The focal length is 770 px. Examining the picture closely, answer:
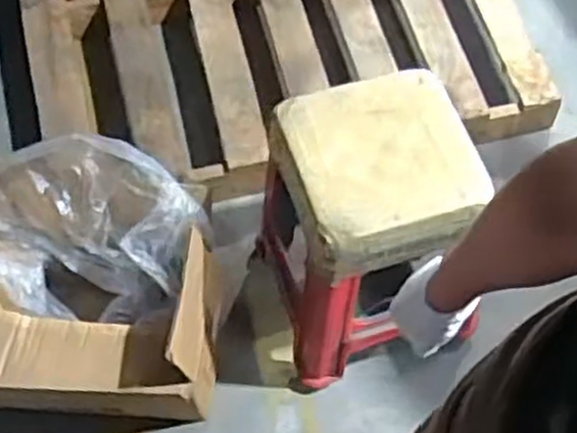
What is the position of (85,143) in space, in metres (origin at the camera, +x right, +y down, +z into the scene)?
(-0.341, -0.123, 1.354)

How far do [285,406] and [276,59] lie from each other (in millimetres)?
886

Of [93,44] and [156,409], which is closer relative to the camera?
[156,409]

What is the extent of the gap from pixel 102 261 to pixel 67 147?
216mm

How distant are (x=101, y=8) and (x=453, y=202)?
1232mm

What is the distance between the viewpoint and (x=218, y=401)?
1.494m

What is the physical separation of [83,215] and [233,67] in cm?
61.0

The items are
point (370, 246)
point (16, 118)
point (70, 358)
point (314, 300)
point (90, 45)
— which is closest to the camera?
point (370, 246)

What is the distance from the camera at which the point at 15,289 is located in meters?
1.399

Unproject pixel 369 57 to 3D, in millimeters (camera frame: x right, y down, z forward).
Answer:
(195, -380, 1845)

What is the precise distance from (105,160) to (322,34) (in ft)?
2.778

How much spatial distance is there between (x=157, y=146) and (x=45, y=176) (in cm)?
48.6

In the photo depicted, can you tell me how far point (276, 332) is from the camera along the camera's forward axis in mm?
1571

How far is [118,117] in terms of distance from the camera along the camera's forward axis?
1862 millimetres

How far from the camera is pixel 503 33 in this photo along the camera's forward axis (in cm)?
192.4

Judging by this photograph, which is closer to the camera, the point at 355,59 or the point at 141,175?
the point at 141,175

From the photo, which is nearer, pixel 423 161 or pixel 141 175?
pixel 423 161

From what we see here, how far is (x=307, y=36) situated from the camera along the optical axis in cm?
198.4

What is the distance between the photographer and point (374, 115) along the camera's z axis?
3.985ft

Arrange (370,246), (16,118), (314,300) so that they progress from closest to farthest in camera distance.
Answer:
(370,246) < (314,300) < (16,118)

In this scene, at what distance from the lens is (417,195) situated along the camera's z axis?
1159 millimetres

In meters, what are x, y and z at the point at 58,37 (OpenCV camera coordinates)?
(-0.538, -0.423, 1.900)

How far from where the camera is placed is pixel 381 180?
116.1 cm
